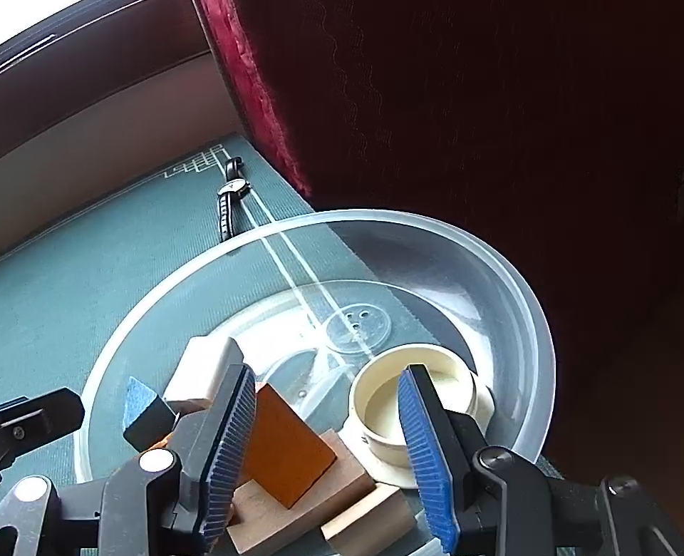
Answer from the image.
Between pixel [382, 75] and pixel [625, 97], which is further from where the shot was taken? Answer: Pixel [625, 97] is more distant.
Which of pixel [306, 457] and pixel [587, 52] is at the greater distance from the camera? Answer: I'd go with pixel [587, 52].
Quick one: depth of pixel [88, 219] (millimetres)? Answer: 488 millimetres, roughly.
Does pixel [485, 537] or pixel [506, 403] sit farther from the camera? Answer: Pixel [506, 403] is further away.
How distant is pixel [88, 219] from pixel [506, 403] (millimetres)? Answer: Close to 518 millimetres.
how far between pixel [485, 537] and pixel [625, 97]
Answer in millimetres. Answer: Roughly 694 millimetres.
